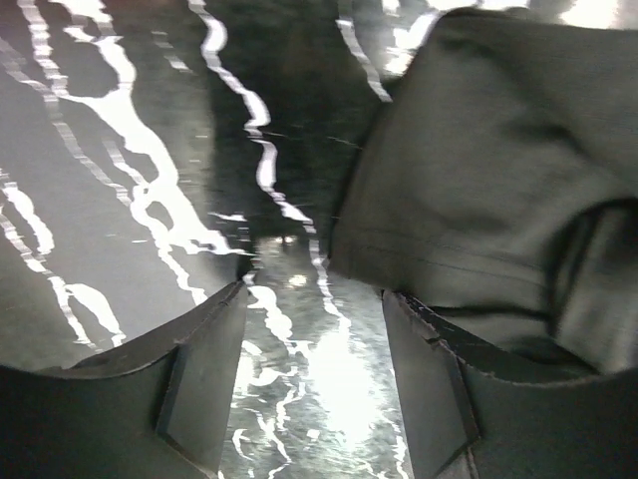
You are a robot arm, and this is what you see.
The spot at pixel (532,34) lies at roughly 0.101 m from the camera.
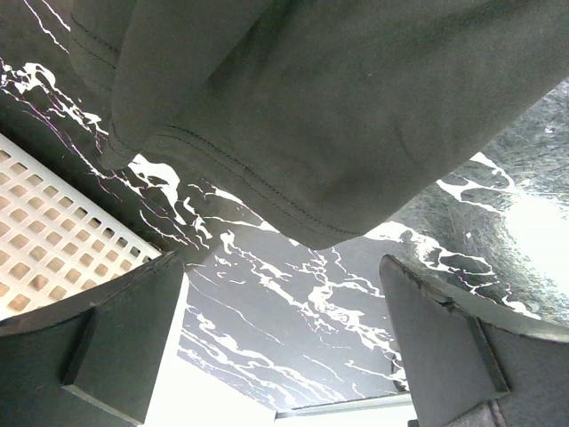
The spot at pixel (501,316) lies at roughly 0.081 m from the camera.
